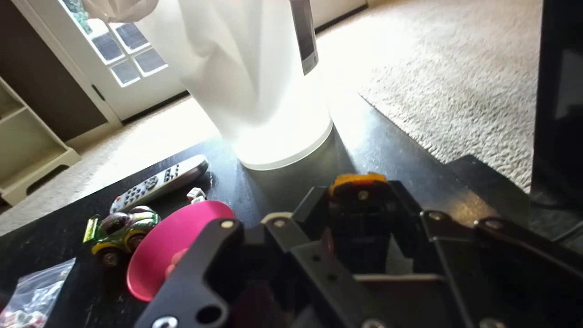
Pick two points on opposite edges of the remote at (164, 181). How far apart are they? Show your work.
Physical size ≈ 16.9 cm
Edges: (111, 206), (207, 162)
Apparent size = √((207 - 111)² + (206 - 162)²) = 106 px
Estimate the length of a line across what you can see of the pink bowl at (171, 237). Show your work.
Physical size ≈ 12.2 cm
Edges: (128, 288), (216, 201)
Apparent size = √((216 - 128)² + (288 - 201)²) = 124 px
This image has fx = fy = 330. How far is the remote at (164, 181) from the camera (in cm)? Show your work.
Distance from the camera = focal length · physical size / apparent size = 330 · 16.9 / 106 = 52.6 cm
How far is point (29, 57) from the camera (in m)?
2.270
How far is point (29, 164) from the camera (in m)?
2.351
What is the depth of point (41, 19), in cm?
223.1
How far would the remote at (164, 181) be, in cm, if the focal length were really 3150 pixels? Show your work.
Distance from the camera = focal length · physical size / apparent size = 3150 · 16.9 / 106 = 502.2 cm
